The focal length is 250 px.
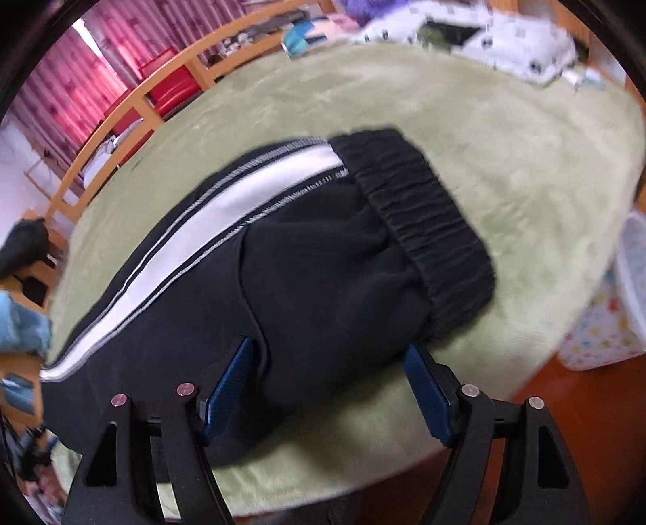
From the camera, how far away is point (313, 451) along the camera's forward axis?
125 millimetres

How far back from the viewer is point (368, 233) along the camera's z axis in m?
0.124

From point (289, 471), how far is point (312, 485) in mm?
18

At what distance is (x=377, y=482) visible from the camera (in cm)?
10.4

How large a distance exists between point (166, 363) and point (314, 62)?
72.4 cm

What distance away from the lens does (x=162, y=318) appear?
0.146 metres

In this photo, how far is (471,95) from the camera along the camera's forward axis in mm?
227

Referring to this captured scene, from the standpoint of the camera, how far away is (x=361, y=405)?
0.130m

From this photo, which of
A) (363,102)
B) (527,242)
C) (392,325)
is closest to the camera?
(392,325)

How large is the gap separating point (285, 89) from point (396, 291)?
1.689ft

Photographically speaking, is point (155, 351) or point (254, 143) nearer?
point (155, 351)

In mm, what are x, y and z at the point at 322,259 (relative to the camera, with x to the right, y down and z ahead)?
(-3, -8, 123)

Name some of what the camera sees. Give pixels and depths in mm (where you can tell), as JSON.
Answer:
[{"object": "patterned bin", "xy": [605, 323]}, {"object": "pants", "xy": [307, 283], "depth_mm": 123}]

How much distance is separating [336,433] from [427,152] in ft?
0.785

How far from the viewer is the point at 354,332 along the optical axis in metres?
0.110

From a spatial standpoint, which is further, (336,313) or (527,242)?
(527,242)

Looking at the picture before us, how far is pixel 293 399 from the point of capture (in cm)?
11.2

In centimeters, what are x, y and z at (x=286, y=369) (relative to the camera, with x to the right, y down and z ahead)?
(-2.0, 4.5, 11.2)
